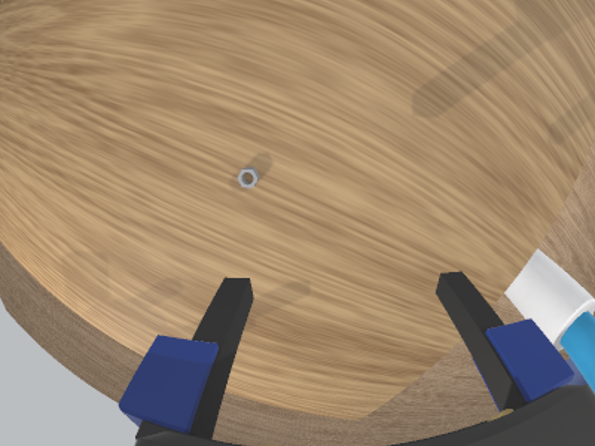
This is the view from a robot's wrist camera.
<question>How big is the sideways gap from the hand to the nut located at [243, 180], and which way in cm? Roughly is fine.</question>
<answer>left: 5cm</answer>
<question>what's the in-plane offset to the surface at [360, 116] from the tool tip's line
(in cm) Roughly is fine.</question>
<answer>right: 1cm; up: 7cm</answer>
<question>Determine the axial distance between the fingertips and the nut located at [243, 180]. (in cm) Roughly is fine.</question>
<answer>about 4cm</answer>
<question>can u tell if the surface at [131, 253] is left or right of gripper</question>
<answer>left</answer>
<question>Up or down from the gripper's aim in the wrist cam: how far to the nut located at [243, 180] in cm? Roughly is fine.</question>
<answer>up: 3cm</answer>
